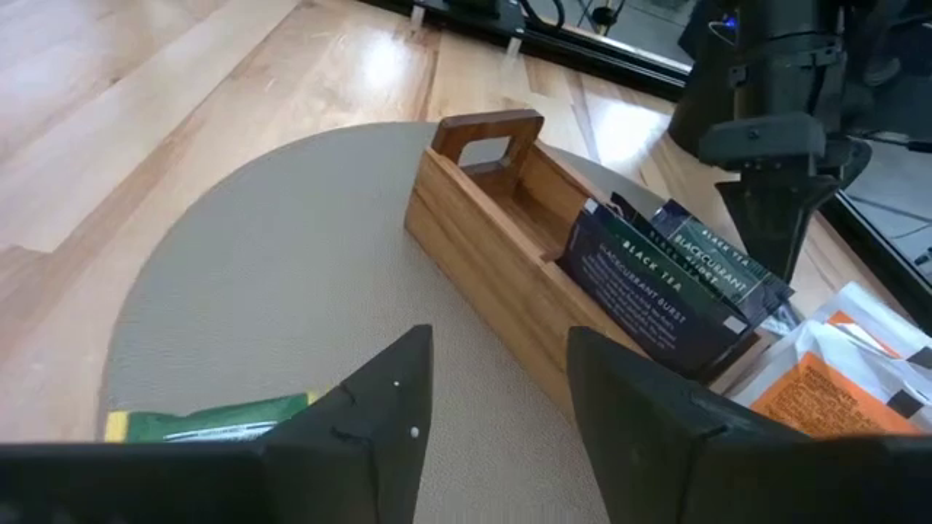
### Euclidean distance, fingertips → the wooden tray at x=492, y=210? Reply in plain English.
Around 10.7 cm to the wooden tray at x=492, y=210.

### Before grasping the green packet at x=241, y=421, what lateral and vertical alignment move is needed? Reply in plain English.
Move 8.3 cm left and 4.7 cm down.

### From the tips of the fingers, how far forward along the approach axis is the green packet at x=241, y=421? Reply in plain English.
It's 3.1 cm.

